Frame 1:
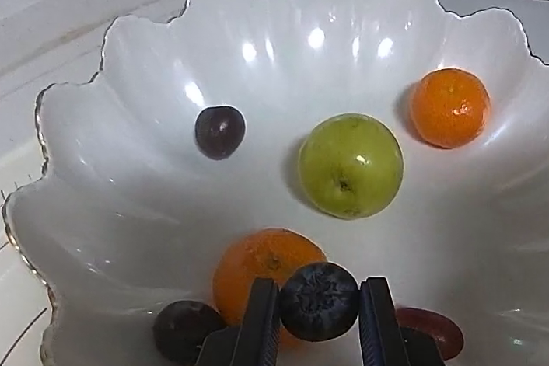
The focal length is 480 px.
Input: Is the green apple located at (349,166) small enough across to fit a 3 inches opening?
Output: Yep
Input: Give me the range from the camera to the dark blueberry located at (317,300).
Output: 4.6 inches
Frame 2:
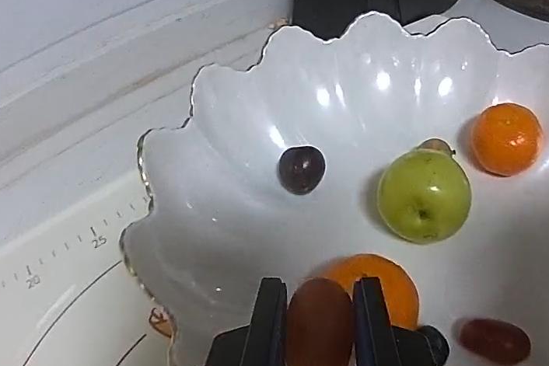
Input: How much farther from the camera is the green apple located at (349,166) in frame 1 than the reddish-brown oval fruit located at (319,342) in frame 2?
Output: 3.9 inches
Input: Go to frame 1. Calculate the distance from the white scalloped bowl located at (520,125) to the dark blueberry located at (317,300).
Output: 7.7 inches
